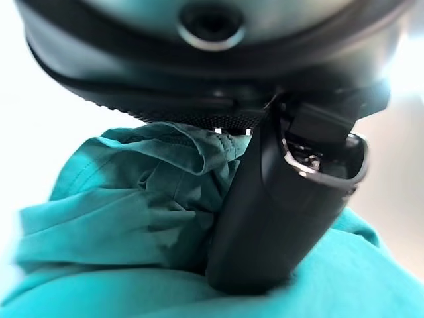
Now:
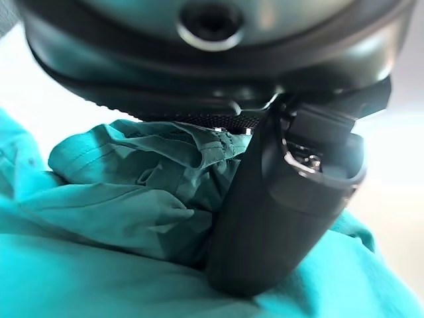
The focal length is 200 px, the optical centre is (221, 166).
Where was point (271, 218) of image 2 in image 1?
on the gripper
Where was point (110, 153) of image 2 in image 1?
moved
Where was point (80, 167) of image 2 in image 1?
moved
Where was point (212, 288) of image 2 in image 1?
moved
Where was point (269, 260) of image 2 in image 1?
on the gripper
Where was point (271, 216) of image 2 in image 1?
on the gripper
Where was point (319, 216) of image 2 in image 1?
on the gripper
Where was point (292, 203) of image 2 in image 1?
on the gripper
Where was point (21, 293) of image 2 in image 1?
out of view
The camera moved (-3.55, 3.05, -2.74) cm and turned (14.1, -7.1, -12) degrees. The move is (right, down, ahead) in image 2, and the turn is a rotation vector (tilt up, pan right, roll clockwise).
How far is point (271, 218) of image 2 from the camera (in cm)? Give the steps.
Match in image 1: it moves with the camera, so can't triangulate
Depth: about 6.8 cm
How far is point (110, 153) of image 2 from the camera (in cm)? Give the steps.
Match in image 1: it moved, so can't triangulate
Depth: about 9.7 cm
